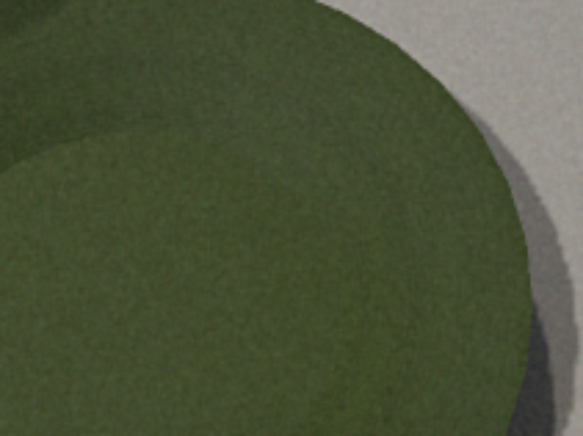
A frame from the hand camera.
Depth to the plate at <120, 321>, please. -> 26.2 cm
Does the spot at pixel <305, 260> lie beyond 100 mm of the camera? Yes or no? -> yes
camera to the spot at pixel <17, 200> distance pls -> 27.8 cm
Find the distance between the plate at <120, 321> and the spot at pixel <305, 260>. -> 3.7 cm
